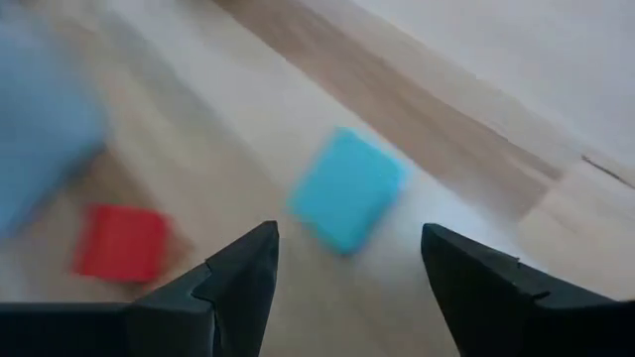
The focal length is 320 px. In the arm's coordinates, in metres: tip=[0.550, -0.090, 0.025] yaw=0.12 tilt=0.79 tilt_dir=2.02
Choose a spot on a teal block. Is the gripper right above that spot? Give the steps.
Teal block: at (346, 188)
Going straight down, the gripper lands at: (355, 237)
Error right in the picture ~ -0.003 m
Error up in the picture ~ 0.017 m
Picture right, in the arm's axes = (cos(yaw), sin(yaw)) = (cos(0.12), sin(0.12)) = (0.993, 0.120)
Picture up, in the arm's axes = (-sin(yaw), cos(yaw)) = (-0.120, 0.993)
Move = error right * picture right + error up * picture up = -0.003 * (0.993, 0.120) + 0.017 * (-0.120, 0.993) = (-0.005, 0.017) m
Target = tip + move = (0.550, -0.090) + (-0.005, 0.017) = (0.545, -0.073) m
Distance to move = sqrt((-0.005)**2 + 0.017**2) = 0.018 m
Lined up (within 0.02 m)? 0.018 < 0.02, so yes
